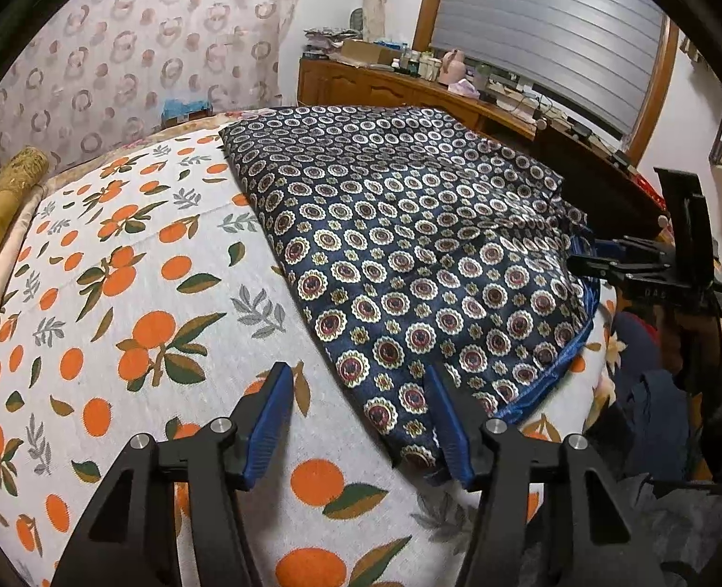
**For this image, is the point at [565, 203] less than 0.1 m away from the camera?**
no

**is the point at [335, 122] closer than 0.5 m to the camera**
yes

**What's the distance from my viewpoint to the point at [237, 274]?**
0.154 m

